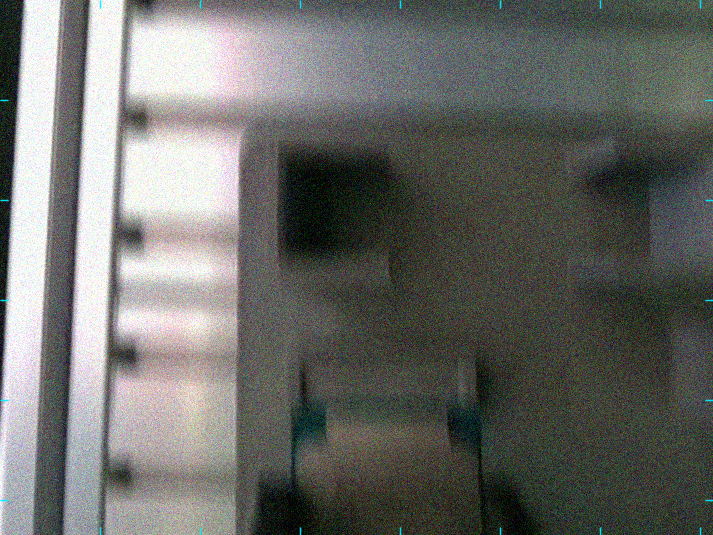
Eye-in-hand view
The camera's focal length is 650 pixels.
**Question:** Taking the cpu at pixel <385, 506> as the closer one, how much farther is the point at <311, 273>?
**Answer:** 31 millimeters

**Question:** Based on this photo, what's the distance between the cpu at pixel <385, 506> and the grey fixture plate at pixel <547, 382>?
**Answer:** 90 millimeters

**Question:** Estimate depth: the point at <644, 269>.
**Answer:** 174 millimeters

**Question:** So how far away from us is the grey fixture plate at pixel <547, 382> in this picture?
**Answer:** 213 millimeters

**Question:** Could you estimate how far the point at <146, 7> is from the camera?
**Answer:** 221 millimeters

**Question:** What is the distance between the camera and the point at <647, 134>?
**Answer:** 218 millimeters

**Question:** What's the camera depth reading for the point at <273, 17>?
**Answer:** 220 millimeters

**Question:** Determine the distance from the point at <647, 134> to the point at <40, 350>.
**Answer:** 217 millimeters

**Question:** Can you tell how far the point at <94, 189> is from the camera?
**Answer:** 219 millimeters

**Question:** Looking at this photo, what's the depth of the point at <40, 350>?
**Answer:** 219 millimeters

